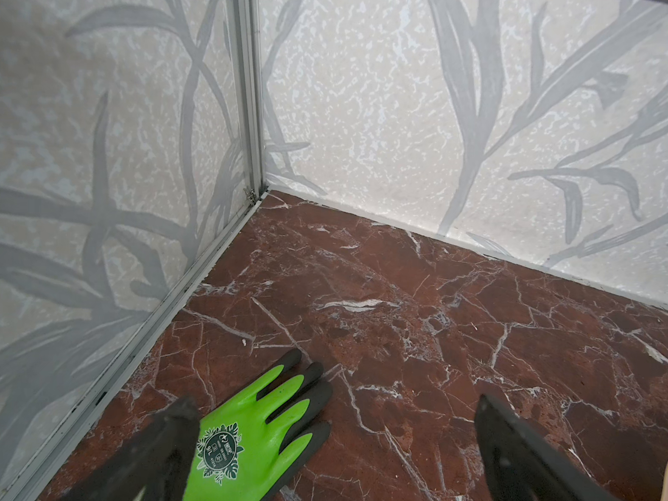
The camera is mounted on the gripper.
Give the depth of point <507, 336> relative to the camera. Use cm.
41.6
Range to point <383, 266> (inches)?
18.7
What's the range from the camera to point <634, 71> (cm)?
34.7
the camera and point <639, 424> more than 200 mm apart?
yes
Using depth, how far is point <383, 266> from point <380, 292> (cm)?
5.1
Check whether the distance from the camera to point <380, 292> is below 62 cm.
yes
